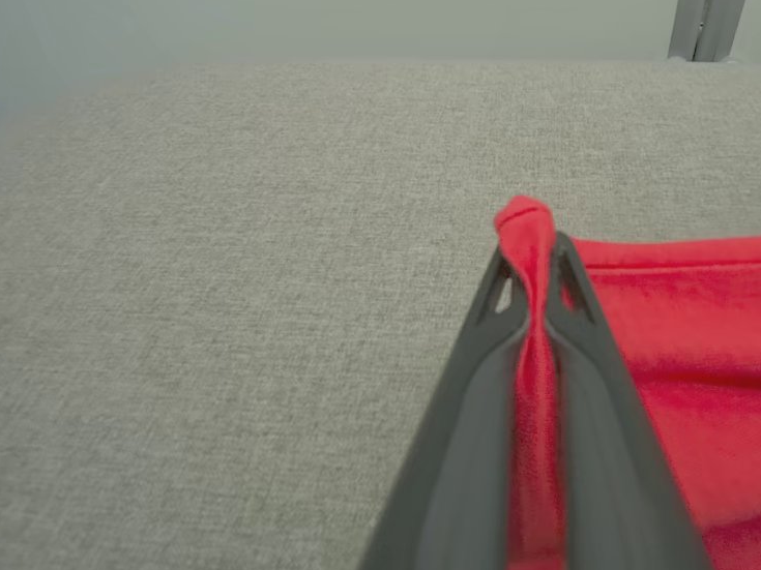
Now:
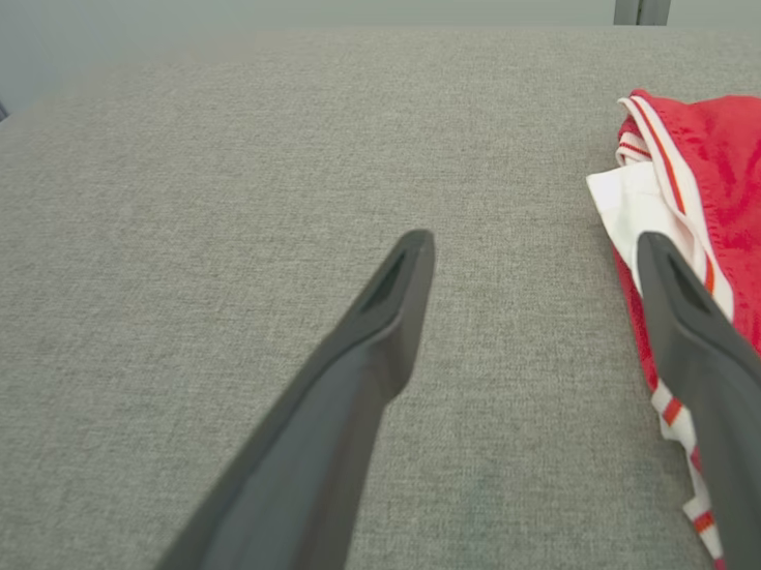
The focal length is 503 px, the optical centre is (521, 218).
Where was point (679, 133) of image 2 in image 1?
moved
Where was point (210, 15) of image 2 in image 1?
[193, 23]
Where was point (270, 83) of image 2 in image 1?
[243, 173]
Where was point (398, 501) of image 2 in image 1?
out of view
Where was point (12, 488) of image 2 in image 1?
out of view
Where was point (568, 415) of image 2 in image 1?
out of view
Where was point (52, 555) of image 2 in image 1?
out of view
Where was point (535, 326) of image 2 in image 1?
out of view
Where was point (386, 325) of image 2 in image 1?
on the gripper
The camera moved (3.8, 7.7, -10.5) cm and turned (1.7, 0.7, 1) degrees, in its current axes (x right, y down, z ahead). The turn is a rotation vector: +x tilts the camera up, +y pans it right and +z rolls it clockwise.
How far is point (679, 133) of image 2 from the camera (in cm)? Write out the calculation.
In image 1: it moved, so can't triangulate
Depth by eye ≈ 21.8 cm
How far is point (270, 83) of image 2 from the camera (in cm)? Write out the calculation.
In image 1: (243, 173)
Lens distortion: small
Without the rotation = (243, 173) rotated by (-1.7, -0.7, -1) degrees = (235, 193)
Disparity in y = 193 - 83 = 110 px
Pixels from centre = 193 - 218 = -25 px
Depth = (focal length * move down - pixels from centre * move ahead) / disparity = (503 * 7.7 - (-25) * (-10.5)) / 110 = (3873.1 - 262.5) / 110 = 3610.6 / 110 = 32.8 cm
